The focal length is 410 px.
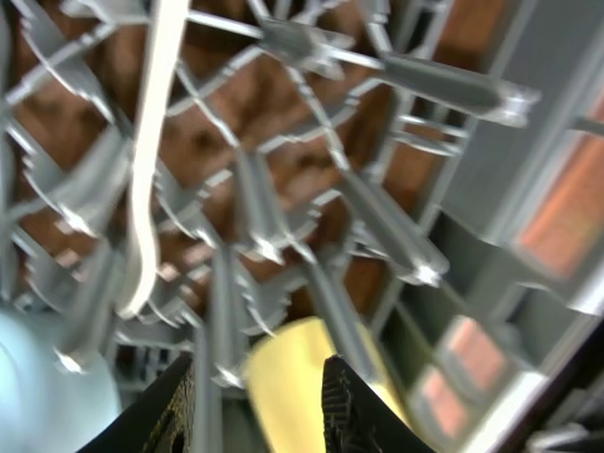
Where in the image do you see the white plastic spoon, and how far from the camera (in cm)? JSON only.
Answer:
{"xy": [152, 150], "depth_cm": 15.2}

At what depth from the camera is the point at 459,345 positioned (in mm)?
193

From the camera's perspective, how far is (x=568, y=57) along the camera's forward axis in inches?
6.20

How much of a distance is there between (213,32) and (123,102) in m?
0.050

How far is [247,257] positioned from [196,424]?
0.085 meters

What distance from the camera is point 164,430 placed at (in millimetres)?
64

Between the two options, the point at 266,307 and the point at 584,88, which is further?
the point at 266,307

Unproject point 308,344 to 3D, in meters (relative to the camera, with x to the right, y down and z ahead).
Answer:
(0.003, 0.059, 0.207)

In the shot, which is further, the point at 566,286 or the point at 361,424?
the point at 566,286

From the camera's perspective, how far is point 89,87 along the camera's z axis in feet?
0.509

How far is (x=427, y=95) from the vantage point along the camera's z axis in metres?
0.148

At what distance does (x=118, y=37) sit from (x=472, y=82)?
13.5 centimetres

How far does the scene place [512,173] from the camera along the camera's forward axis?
0.175m

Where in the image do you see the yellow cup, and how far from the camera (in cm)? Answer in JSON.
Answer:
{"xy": [295, 371], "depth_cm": 20.0}

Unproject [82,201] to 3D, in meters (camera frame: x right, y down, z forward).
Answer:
(-0.060, -0.007, 0.106)

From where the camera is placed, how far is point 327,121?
0.592 ft

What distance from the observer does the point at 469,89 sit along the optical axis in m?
0.119

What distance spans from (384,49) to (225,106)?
0.236ft
